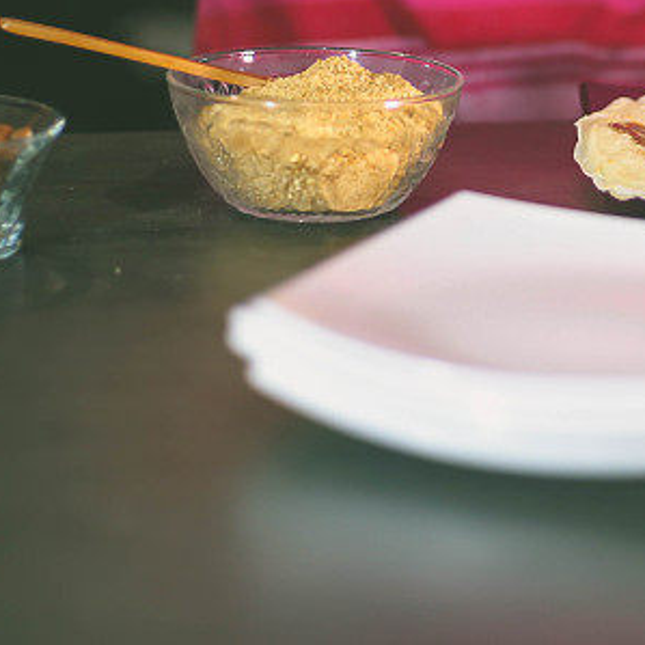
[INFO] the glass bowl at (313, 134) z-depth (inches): 37
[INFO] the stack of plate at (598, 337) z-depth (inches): 31
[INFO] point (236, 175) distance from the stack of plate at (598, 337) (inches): 9
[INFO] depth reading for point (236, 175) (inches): 38
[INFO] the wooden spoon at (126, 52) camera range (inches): 38
